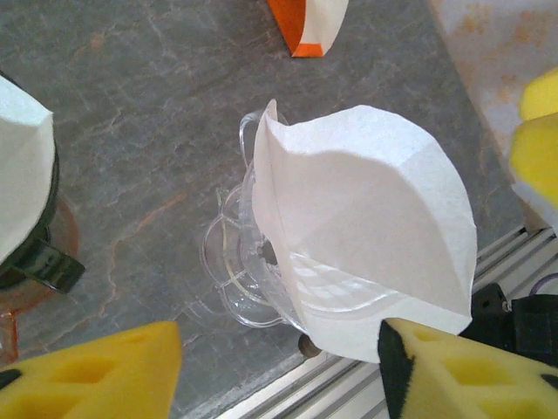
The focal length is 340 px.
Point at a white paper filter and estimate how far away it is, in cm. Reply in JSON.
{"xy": [363, 213], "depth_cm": 16.9}
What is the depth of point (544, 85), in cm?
13.1
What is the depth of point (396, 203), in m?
0.17
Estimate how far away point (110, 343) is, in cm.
7.7
